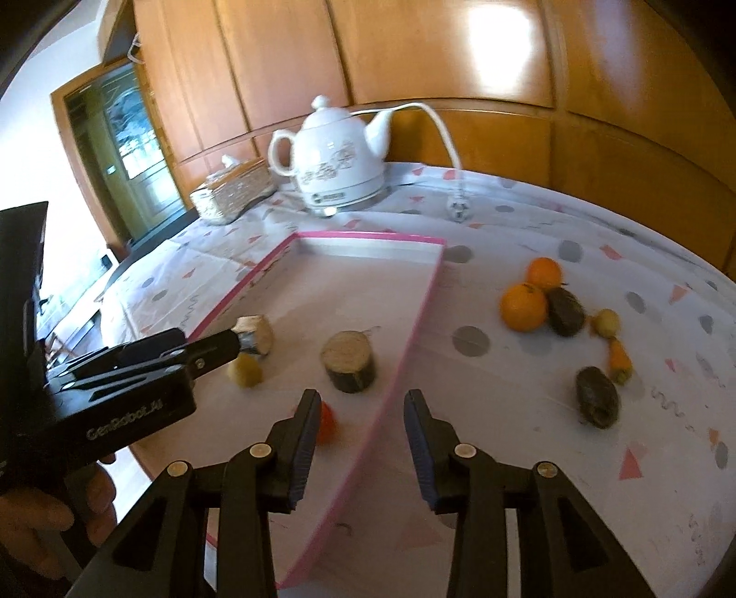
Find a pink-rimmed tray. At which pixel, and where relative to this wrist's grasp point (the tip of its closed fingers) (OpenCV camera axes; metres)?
(368, 236), offset (0.006, -0.128, 0.168)

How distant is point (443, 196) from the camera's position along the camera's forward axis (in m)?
0.402

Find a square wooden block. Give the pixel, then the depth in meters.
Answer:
(254,331), 0.213 meters

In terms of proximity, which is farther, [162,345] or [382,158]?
[382,158]

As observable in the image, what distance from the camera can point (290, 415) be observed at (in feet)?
0.617

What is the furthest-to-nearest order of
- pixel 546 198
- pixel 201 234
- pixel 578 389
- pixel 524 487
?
pixel 201 234 > pixel 546 198 > pixel 578 389 > pixel 524 487

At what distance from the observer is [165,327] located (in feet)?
0.995

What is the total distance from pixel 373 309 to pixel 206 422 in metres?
0.172

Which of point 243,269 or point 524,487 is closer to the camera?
point 524,487

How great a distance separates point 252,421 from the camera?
0.188 meters

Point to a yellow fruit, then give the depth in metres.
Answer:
(247, 369), 0.202 metres

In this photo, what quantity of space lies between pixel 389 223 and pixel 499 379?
0.791ft

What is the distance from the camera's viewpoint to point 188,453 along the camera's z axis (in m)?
0.172

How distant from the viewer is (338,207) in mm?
422

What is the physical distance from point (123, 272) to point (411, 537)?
2.708ft

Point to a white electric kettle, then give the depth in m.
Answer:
(340, 158), 0.363 m

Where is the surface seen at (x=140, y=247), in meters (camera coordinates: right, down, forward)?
(-0.679, -0.225, 0.653)

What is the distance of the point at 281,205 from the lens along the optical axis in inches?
20.17

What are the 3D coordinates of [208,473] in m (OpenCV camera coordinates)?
(-0.045, 0.045, 0.066)

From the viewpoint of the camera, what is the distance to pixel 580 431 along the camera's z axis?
138mm

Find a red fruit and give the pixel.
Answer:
(328, 422)

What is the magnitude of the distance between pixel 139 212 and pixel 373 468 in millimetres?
4326
